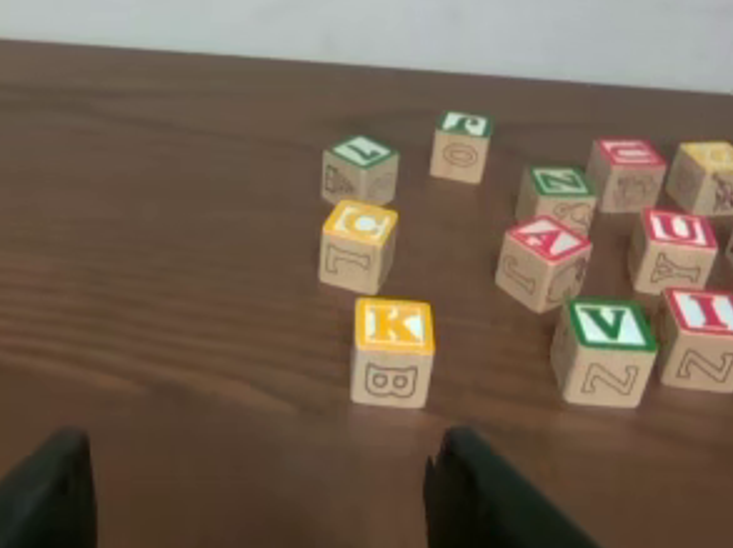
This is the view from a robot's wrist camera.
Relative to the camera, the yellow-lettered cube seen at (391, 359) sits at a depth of thirty-one centimetres.
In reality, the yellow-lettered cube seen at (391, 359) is three centimetres wide.
